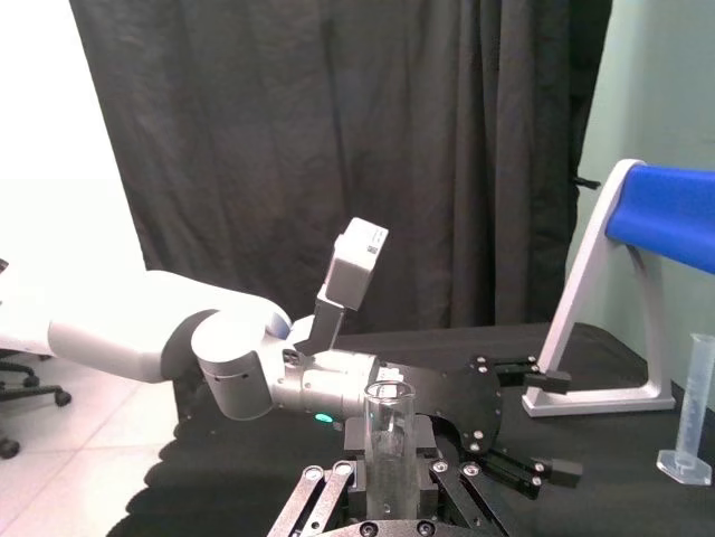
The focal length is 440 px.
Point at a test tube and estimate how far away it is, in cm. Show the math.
Location: (391, 444)
Opposite edges: (365, 450), (414, 449)
Size in the image = sqrt((414 - 365)**2 + (450 - 449)**2) = 49 px
True size ~ 1.6 cm
Distance = focal length * true size / size in the image = 440 * 1.6 / 49 = 14.4 cm
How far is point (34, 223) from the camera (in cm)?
166.8
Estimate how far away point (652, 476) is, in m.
0.399
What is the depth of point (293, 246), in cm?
122.0
